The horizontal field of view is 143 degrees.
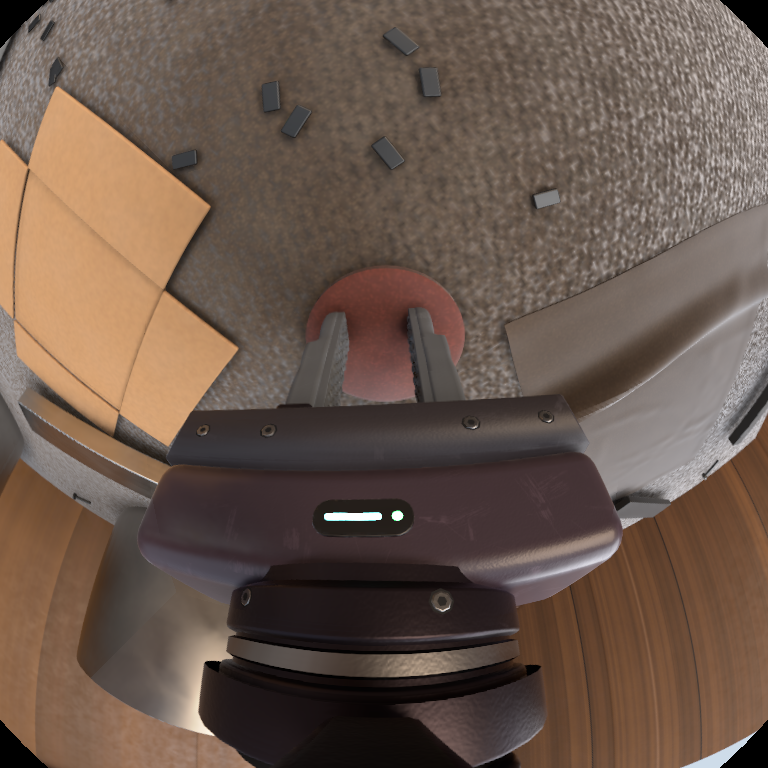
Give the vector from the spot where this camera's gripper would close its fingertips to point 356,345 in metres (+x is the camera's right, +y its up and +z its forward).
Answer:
(-0.012, -0.009, 0.009)

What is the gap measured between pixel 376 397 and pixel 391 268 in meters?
0.085

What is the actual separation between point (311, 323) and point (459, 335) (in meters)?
0.081

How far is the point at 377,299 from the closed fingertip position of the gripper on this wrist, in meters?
0.016

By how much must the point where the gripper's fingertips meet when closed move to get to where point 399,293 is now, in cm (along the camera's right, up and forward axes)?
(1.1, 1.4, -1.2)

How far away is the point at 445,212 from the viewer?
0.126m

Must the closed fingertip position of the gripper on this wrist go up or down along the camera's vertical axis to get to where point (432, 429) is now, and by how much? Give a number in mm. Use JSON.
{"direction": "down", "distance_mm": 41}

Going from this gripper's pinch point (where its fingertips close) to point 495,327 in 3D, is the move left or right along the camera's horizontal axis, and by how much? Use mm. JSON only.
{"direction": "right", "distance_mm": 68}

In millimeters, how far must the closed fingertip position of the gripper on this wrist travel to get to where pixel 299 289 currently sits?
46

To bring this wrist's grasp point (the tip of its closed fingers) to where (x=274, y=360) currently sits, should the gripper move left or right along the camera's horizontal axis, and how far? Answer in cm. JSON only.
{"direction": "left", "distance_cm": 6.5}

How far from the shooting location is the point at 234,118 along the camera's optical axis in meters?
0.090

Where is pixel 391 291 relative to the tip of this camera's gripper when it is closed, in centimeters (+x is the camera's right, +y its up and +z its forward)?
(0.7, 1.5, -1.3)

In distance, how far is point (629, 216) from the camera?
115 millimetres

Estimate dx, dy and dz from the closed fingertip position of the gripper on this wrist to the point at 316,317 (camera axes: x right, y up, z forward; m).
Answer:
(-0.032, 0.004, -0.004)

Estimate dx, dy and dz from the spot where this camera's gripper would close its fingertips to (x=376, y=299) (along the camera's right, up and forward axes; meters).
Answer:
(0.000, 0.012, -0.010)

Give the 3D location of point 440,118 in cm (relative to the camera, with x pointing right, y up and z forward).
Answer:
(2.4, 11.4, 9.6)

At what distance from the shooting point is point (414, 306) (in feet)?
0.504

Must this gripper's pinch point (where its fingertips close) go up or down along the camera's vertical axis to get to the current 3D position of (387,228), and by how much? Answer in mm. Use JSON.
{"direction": "up", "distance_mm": 42}

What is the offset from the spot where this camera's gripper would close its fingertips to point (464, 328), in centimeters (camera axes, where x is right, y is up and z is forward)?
(4.8, 0.0, 0.3)
